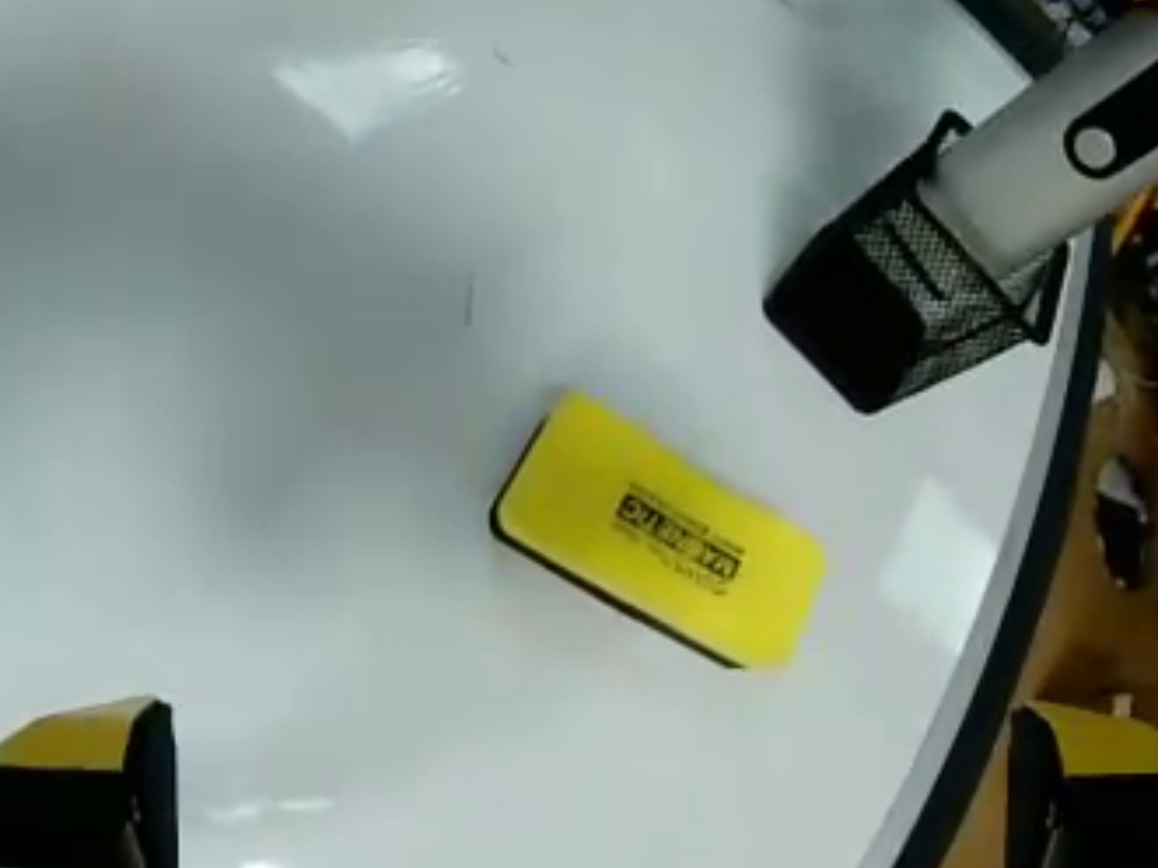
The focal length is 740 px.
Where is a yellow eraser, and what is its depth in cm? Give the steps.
Pixel: (599, 502)
Edges: (624, 612), (705, 473)
Size in the image = sqrt((705 - 624)^2 + (612 - 473)^2) = 161 px
Real size: about 5.1 cm
Depth = focal length * real size / size in the image = 740 * 5.1 / 161 = 23.4 cm
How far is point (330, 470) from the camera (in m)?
0.223
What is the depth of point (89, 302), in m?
0.208
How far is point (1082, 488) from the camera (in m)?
1.582
